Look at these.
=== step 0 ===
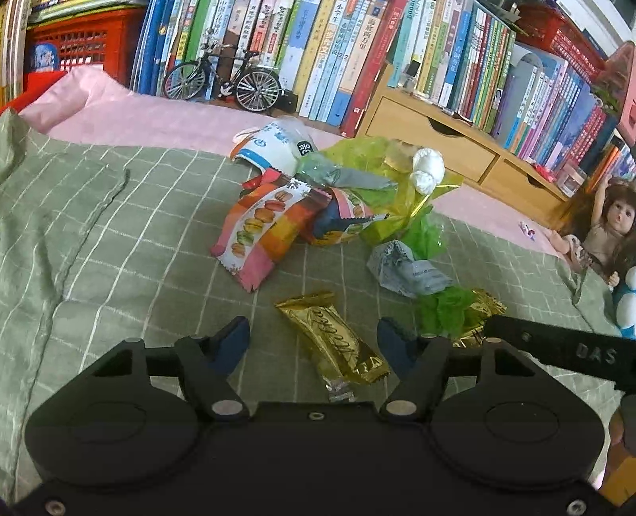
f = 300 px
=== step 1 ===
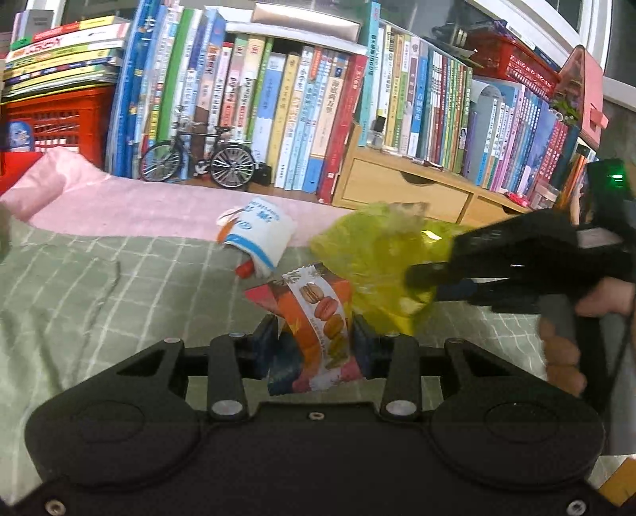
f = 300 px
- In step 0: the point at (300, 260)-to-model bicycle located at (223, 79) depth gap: 5.9 inches.
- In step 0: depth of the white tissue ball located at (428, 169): 10.4 inches.
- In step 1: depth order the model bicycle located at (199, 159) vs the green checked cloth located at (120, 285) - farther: The model bicycle.
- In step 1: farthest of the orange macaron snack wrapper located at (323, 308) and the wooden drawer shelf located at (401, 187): The wooden drawer shelf.
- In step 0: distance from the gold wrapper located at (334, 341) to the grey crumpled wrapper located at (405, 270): 3.2 inches.
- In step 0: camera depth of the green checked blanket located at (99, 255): 6.3 inches.
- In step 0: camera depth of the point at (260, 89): 14.7 inches.
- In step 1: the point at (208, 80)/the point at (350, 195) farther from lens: The point at (350, 195).
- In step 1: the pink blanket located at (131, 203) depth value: 12.3 inches.
